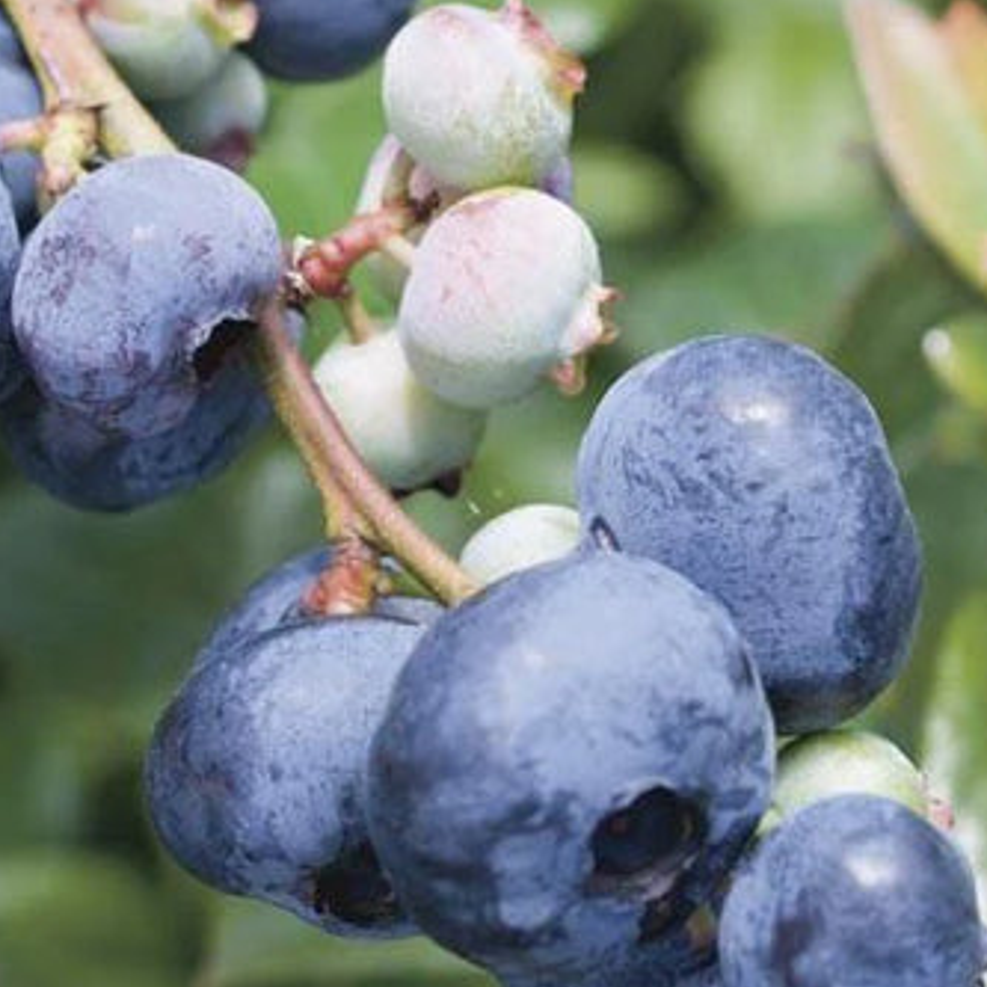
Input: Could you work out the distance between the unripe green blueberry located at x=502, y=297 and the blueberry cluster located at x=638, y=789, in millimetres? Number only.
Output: 28
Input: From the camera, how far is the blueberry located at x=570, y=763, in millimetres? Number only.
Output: 159
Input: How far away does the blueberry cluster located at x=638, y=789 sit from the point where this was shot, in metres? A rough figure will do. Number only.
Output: 0.16
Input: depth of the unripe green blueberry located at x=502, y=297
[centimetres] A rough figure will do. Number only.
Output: 18
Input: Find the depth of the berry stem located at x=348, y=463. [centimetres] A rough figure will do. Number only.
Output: 18
